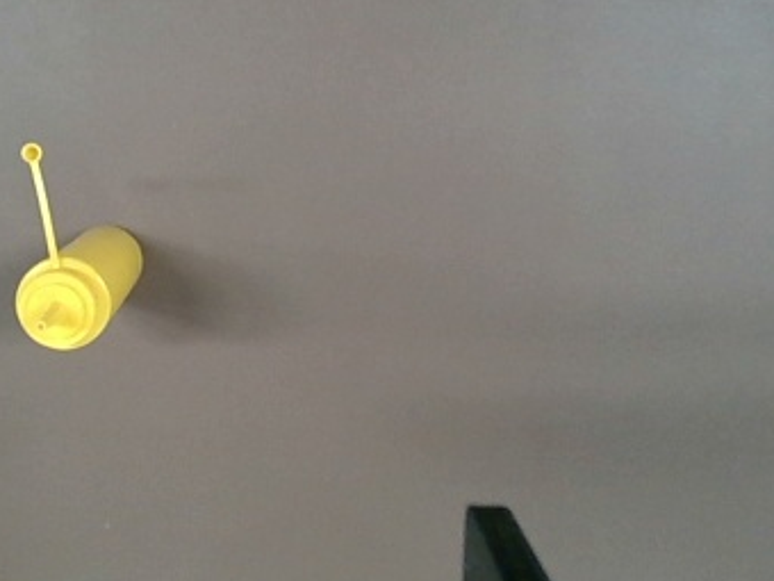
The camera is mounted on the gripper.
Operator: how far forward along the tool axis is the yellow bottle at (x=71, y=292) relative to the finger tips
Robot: Something like 27.0cm.
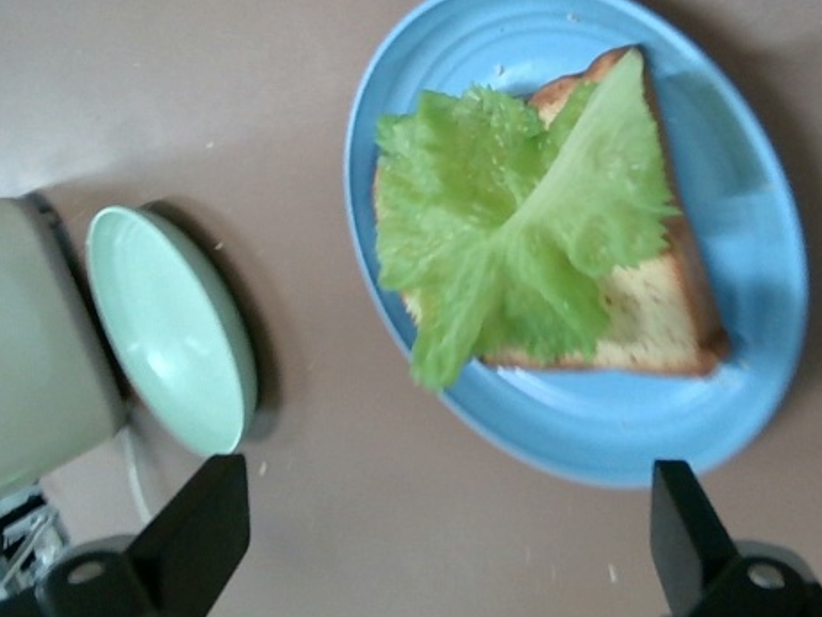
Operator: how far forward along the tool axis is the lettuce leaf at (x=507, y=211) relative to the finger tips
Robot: Something like 7.4cm.
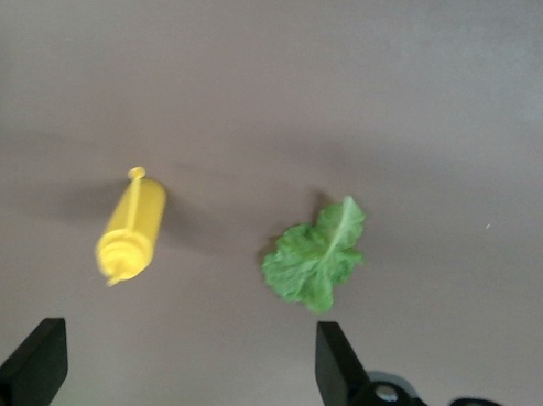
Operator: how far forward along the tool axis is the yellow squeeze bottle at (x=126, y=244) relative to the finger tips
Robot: Something like 20.5cm.
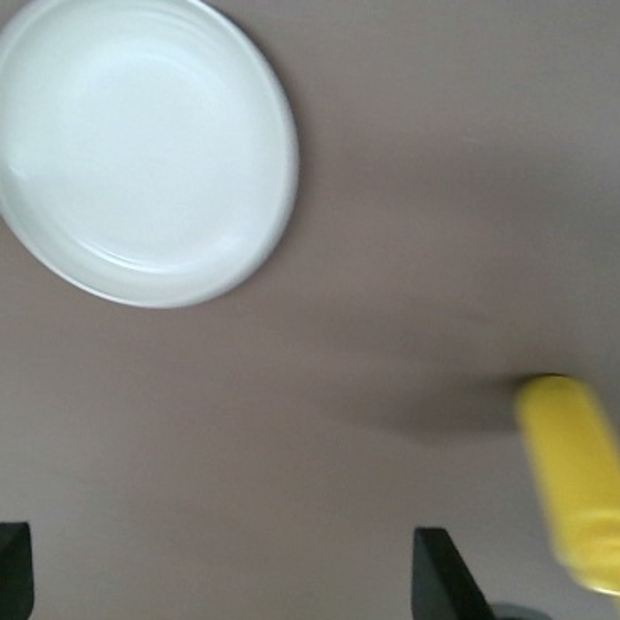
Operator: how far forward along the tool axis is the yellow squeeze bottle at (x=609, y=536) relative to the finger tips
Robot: Something like 14.2cm.
